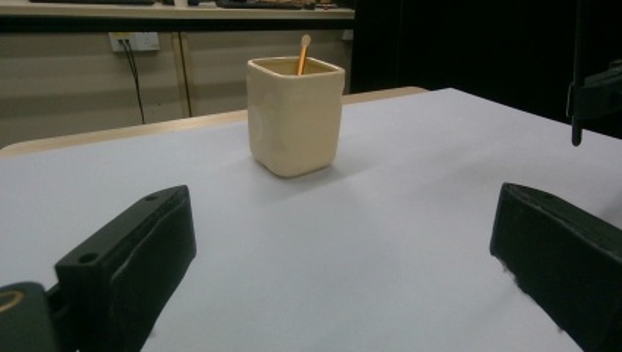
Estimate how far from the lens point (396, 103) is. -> about 599 mm
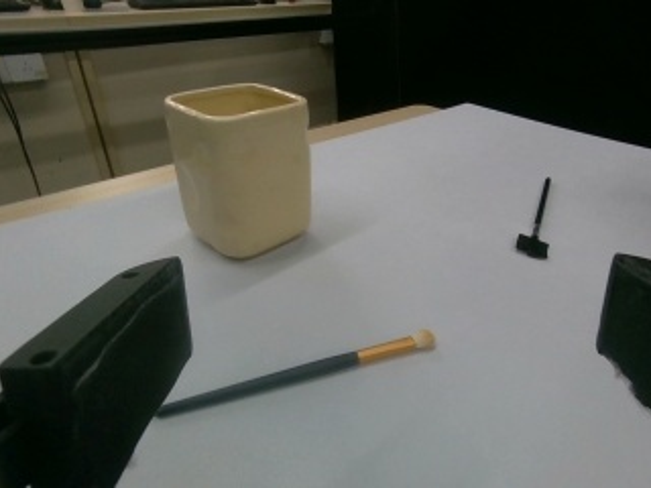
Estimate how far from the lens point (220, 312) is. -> about 288 mm
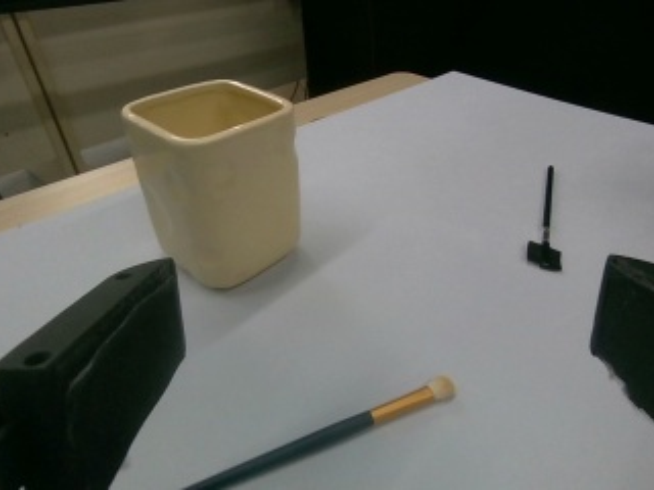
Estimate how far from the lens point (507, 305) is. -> about 286 mm
